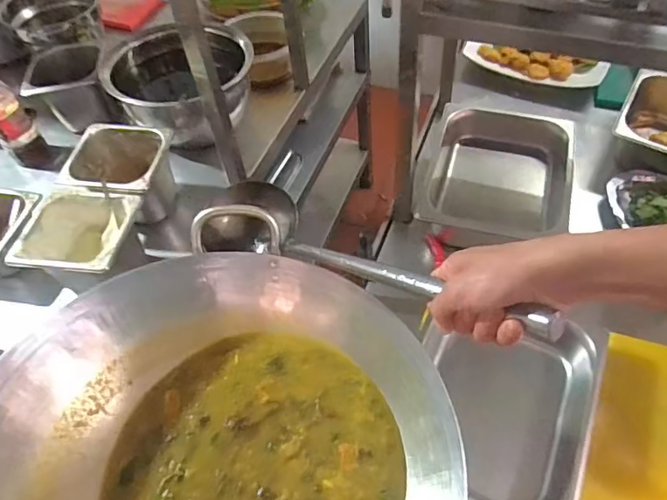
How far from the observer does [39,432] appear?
601 millimetres

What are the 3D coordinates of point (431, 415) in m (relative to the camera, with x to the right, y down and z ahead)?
(0.110, 0.186, 0.588)

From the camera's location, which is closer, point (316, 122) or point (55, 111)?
point (55, 111)

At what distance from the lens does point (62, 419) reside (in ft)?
2.04

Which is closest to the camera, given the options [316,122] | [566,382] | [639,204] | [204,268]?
[204,268]

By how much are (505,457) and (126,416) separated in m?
0.50

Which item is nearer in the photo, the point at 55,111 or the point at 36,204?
the point at 36,204

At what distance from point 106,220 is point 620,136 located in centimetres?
100.5

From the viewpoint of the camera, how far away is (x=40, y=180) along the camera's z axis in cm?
127.6

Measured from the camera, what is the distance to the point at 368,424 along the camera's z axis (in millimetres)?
630

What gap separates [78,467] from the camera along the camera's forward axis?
2.009ft

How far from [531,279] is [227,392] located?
1.414 feet

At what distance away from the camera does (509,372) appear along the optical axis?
0.80 m

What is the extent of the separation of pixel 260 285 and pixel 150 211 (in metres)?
0.49

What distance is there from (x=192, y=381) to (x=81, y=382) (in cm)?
12.4

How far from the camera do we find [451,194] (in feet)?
3.34

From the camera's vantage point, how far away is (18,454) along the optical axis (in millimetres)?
578

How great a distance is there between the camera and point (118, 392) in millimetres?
665

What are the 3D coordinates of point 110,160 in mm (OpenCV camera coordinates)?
(-436, -176, 1081)

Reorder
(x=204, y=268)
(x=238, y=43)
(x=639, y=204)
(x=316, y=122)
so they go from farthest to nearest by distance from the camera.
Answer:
(x=316, y=122) → (x=238, y=43) → (x=639, y=204) → (x=204, y=268)

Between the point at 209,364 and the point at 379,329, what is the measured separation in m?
0.23

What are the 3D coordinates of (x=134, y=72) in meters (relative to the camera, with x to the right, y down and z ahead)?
(-0.437, -0.390, 1.206)

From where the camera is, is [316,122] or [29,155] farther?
[316,122]
